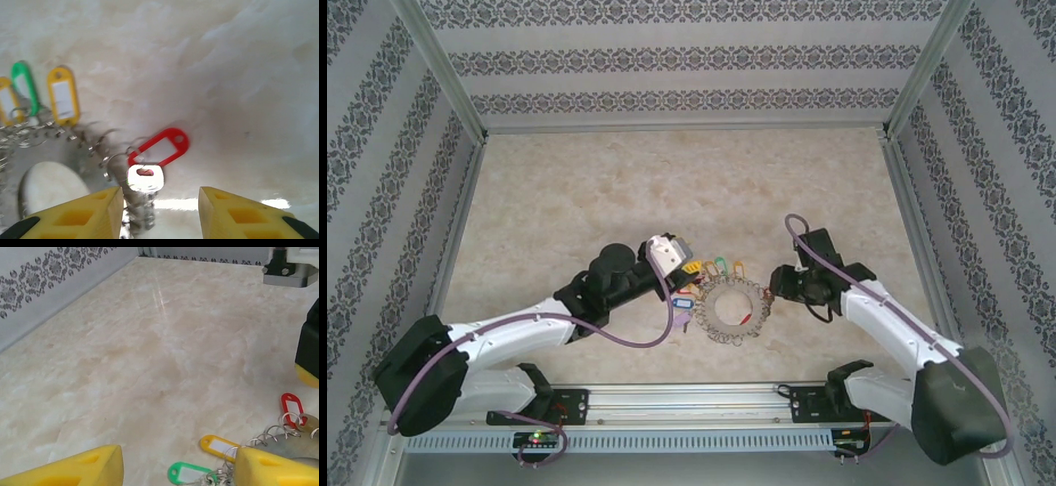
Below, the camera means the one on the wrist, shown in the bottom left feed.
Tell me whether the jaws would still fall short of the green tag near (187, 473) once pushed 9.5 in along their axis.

no

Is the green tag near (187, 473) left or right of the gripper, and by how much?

0.4 in right

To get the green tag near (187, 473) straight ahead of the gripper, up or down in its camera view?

down

